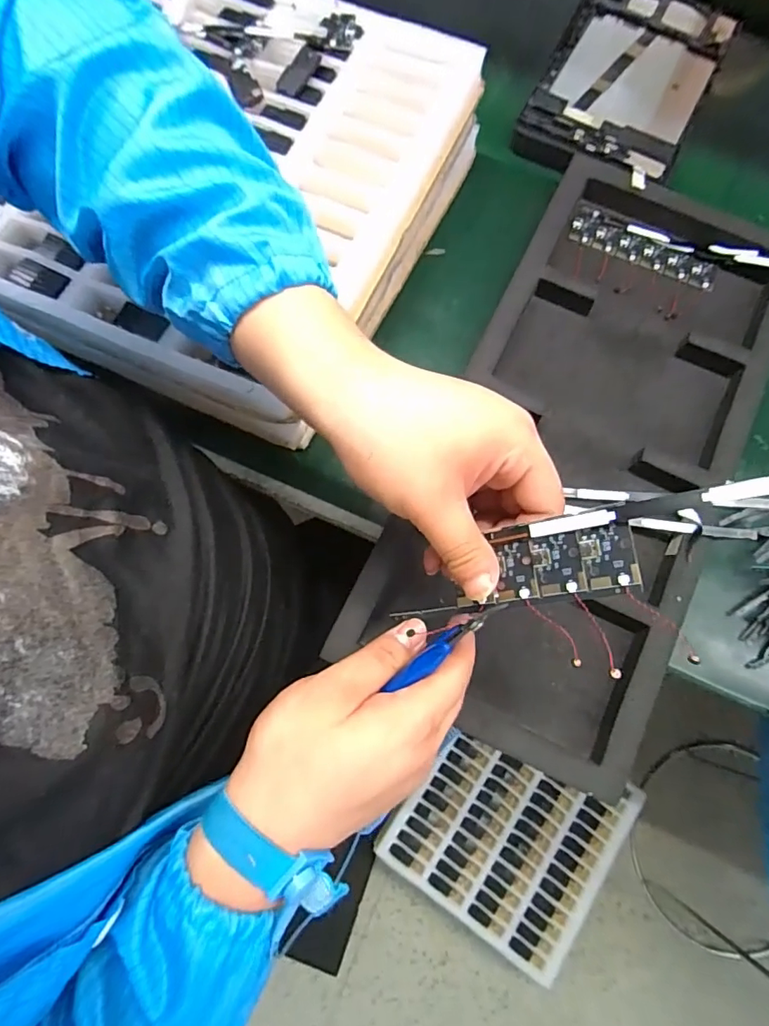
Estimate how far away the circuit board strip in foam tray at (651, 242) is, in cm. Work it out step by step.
Edges: (572, 217), (715, 279)
Real span ~ 13.9 cm
Span in pixels = sqrt((715 - 572)**2 + (279 - 217)**2) = 156 px
Focal length ~ 500 px
Depth = focal length * real span / span in pixels = 500 * 13.9 / 156 = 44.6 cm
